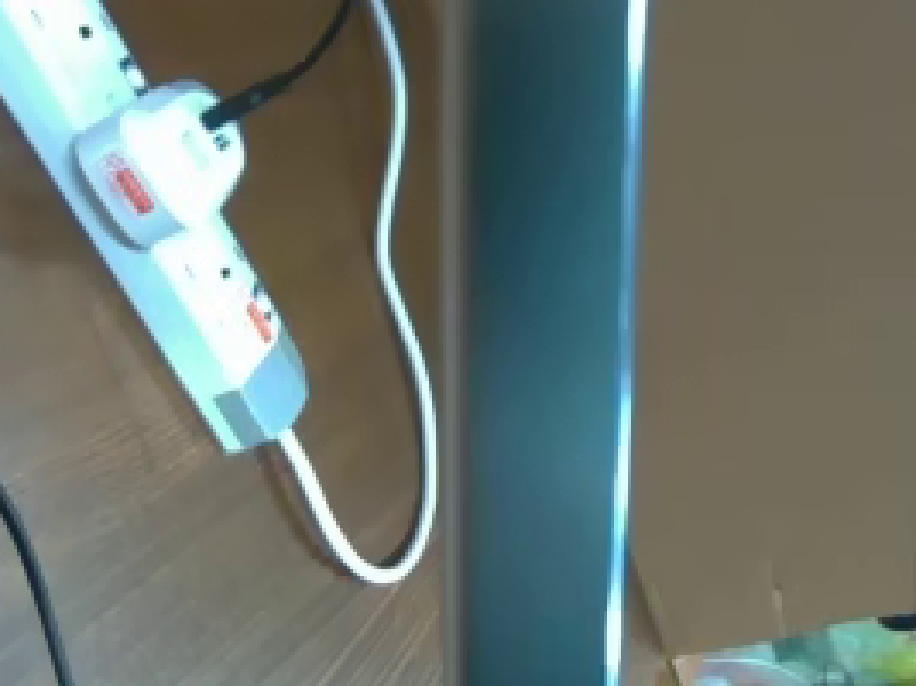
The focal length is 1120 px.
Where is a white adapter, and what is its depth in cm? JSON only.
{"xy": [149, 169], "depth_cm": 40.7}
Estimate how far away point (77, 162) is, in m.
0.425
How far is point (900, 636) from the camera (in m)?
2.440
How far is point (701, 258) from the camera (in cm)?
82.6
